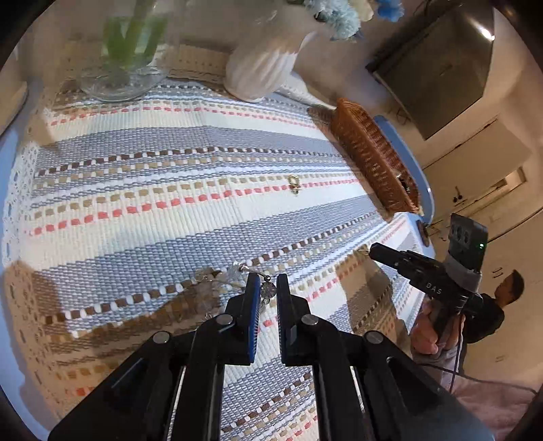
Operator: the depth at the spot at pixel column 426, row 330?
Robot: Estimated at 199 millimetres.
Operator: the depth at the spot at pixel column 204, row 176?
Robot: About 189 millimetres.
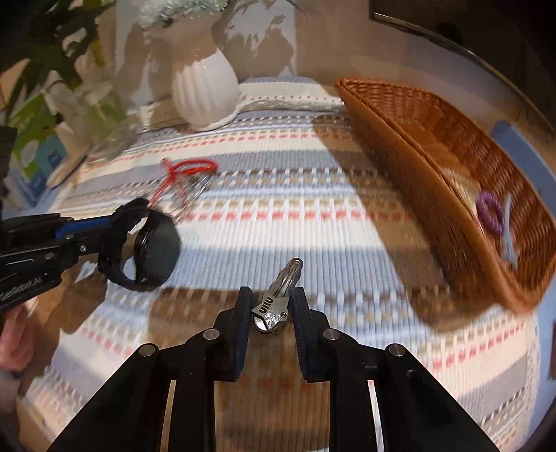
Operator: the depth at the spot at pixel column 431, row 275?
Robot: Estimated at 129 millimetres.
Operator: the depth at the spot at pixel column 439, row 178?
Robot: About 95 millimetres.
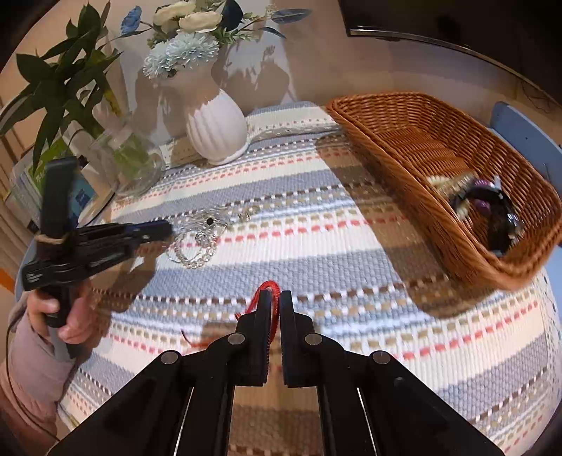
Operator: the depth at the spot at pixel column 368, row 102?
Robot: Estimated at 237 millimetres.
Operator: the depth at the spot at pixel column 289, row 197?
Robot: About 238 millimetres.
